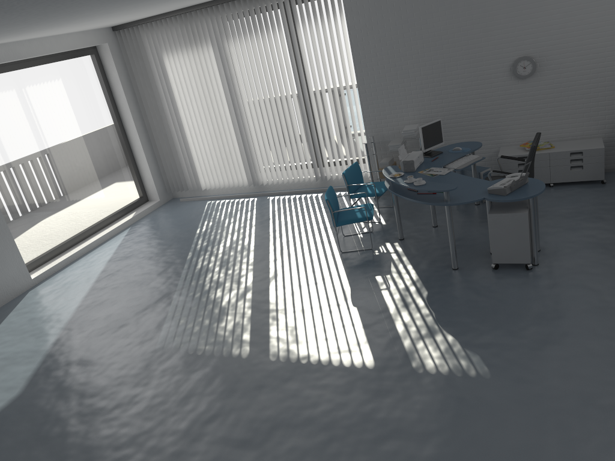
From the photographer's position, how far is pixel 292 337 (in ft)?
16.3

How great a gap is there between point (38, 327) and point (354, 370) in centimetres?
408

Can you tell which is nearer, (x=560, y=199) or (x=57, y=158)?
(x=560, y=199)

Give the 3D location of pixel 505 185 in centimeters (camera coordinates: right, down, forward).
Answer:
(188, -42, 505)

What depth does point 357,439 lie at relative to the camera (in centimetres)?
364

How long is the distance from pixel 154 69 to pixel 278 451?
290 inches

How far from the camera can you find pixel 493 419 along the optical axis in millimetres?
3546

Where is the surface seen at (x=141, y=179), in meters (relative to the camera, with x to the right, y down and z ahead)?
(-3.11, -0.95, 9.98)

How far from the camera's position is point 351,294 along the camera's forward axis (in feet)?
17.9

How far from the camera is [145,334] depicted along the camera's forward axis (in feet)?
18.4

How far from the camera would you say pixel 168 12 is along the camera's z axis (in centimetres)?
854

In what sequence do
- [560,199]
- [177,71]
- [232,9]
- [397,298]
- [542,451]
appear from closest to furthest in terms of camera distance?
[542,451] → [397,298] → [560,199] → [232,9] → [177,71]

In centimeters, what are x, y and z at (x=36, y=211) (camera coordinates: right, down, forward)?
(-408, -28, 802)

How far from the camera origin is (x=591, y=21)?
252 inches

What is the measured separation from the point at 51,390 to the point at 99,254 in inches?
140

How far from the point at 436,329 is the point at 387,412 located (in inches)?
41.5

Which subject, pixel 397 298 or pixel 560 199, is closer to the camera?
pixel 397 298

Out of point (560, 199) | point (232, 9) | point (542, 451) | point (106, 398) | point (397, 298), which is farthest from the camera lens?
point (232, 9)

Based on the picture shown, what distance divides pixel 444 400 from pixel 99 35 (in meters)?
8.03

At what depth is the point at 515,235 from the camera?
16.7 ft

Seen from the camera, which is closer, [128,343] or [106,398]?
[106,398]

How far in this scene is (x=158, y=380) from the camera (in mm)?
4778

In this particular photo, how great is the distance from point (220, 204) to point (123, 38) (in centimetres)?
327
